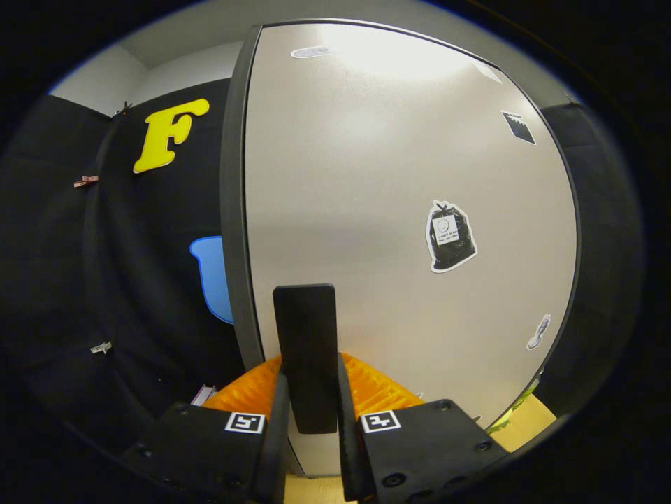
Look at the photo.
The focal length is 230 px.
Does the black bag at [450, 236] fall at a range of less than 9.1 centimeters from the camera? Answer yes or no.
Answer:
No.
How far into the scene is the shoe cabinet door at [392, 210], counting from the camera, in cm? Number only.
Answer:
14.3
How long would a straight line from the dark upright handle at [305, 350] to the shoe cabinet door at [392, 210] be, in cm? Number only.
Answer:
11.0
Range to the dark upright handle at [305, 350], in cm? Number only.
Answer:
11.1
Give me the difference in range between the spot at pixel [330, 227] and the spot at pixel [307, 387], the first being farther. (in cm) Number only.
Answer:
3.3
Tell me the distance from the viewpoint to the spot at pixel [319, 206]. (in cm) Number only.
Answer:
14.1
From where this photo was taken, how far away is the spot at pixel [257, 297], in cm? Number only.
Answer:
14.1
